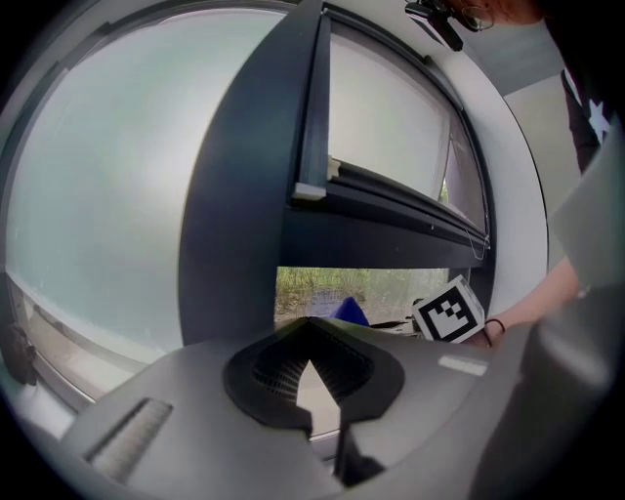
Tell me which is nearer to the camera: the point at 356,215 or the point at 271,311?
the point at 271,311

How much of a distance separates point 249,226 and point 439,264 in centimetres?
36.2

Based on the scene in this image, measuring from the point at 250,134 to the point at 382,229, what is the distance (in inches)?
7.58

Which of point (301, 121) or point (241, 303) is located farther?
point (301, 121)

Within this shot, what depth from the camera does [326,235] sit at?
17.1cm

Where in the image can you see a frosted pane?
(98, 194)

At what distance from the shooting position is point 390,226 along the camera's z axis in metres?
0.202

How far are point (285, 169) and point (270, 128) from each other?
0.042 metres

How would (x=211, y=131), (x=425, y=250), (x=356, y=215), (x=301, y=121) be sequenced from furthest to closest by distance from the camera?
1. (x=425, y=250)
2. (x=356, y=215)
3. (x=301, y=121)
4. (x=211, y=131)

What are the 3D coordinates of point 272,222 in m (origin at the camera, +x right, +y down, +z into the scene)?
(-0.028, -0.020, 0.108)

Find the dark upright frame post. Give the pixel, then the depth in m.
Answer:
(234, 225), 0.099 m

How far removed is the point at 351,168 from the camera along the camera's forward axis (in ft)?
0.550

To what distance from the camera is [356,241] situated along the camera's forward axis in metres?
0.184

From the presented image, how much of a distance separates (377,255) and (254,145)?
0.629ft

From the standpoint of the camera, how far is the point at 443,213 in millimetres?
243

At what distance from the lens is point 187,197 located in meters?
0.085

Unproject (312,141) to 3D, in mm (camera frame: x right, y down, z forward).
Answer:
(3, -116, 139)

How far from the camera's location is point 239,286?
0.329ft

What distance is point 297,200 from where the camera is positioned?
0.517 ft
